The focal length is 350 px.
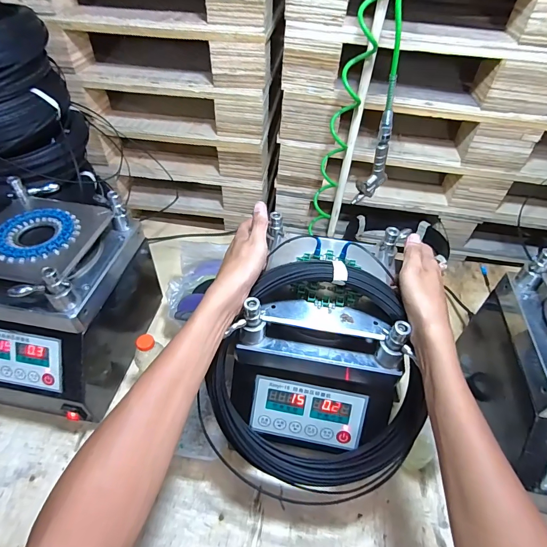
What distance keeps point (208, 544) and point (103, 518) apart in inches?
11.80

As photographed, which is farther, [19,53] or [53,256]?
[19,53]

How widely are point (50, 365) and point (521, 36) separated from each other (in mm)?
991

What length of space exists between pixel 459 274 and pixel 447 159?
287mm

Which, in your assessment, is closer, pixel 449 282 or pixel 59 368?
pixel 59 368

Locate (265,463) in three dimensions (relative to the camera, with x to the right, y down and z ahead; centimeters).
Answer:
(-1.0, 24.2, 44.7)

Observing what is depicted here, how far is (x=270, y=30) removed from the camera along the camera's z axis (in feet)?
2.622

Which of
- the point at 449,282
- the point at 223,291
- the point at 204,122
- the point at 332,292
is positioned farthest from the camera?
the point at 204,122

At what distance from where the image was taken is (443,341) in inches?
14.16

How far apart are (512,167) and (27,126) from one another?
1.046 meters

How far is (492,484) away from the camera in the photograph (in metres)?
0.287

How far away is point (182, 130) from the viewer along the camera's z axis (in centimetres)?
94.9

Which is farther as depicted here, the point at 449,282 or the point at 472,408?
the point at 449,282

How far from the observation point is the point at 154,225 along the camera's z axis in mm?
971

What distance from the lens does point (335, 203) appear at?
0.890 m

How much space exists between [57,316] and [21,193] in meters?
0.252

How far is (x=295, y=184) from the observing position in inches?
37.48

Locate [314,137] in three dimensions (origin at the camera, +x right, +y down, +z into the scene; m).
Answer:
(0.101, -0.331, 0.856)

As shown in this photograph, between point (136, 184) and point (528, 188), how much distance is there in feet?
3.901

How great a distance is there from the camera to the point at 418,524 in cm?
52.5

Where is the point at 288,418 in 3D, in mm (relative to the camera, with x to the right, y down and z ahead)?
(21, 201, 489)

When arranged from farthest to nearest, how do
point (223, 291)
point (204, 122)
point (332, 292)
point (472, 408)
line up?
point (204, 122) > point (332, 292) > point (223, 291) > point (472, 408)

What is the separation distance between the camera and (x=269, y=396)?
19.11 inches
